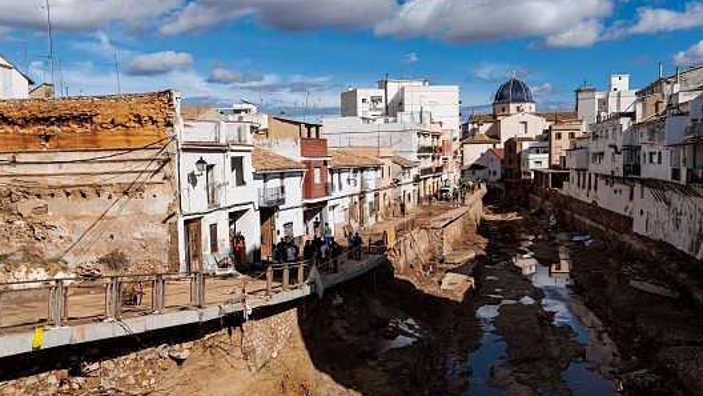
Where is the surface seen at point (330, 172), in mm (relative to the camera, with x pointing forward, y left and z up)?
(39041, 1326, 1632)

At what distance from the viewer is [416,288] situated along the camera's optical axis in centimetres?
3161

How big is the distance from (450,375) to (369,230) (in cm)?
1936

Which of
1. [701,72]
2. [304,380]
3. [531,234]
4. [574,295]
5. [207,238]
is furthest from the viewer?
[531,234]

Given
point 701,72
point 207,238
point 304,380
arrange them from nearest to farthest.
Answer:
point 304,380
point 207,238
point 701,72

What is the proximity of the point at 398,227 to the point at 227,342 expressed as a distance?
2456 cm

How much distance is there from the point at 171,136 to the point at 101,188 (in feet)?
9.31

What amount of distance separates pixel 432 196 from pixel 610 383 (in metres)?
46.3

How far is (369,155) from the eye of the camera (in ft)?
176

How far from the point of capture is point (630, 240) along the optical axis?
46308mm

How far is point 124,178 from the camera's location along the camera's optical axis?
19743 mm

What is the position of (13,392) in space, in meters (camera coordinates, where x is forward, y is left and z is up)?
(12.47, 6.90, -3.97)

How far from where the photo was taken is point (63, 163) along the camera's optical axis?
19985 mm

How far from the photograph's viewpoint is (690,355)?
916 inches

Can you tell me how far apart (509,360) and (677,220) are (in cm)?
2300

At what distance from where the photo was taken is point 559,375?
77.4 feet

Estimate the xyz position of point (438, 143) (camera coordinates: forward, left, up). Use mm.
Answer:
(76645, -11047, 6914)

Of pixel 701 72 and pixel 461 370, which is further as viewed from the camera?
pixel 701 72

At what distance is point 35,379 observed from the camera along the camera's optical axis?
42.2 ft

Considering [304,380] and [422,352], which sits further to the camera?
[422,352]

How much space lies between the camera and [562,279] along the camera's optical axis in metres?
42.0

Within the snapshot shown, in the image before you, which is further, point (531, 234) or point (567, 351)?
point (531, 234)

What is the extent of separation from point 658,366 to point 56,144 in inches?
924
